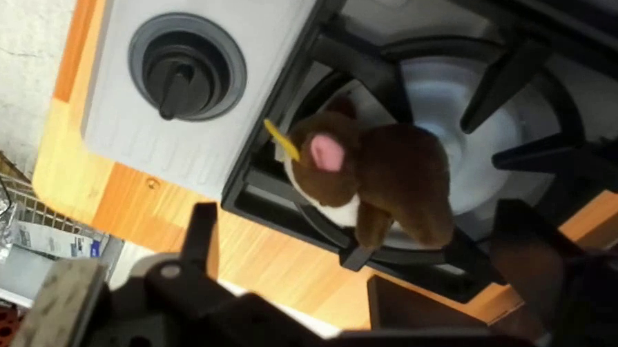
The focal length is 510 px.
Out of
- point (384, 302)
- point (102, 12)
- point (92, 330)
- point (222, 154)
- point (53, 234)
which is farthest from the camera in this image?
point (53, 234)

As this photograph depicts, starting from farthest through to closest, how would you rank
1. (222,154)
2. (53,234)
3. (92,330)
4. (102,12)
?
(53,234) > (222,154) > (102,12) > (92,330)

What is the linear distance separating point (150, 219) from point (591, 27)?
227mm

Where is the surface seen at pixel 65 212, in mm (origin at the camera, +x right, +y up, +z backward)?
(-142, -23, -287)

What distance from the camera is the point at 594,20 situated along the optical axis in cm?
16.8

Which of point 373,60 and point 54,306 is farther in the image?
point 373,60

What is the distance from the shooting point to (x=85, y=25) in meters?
0.208

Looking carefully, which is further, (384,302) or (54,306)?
(384,302)

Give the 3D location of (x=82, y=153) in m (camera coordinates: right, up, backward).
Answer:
(-0.118, 0.010, -0.256)

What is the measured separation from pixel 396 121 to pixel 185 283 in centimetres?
11.1

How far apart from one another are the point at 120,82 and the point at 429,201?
0.451 ft

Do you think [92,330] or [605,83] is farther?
[605,83]

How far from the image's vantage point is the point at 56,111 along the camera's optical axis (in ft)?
0.789

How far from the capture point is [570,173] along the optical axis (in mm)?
193

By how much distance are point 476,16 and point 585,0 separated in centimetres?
3.2

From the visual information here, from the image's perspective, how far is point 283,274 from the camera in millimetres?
305

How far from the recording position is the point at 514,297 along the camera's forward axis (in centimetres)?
29.4

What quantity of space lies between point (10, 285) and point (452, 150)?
3.176ft

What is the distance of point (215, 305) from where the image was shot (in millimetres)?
97

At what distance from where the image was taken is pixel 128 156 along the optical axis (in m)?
0.237

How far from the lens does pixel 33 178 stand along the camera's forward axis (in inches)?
10.72

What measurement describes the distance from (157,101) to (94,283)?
0.363 ft

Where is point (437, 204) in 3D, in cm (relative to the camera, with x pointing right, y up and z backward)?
(3.9, -1.0, -16.0)
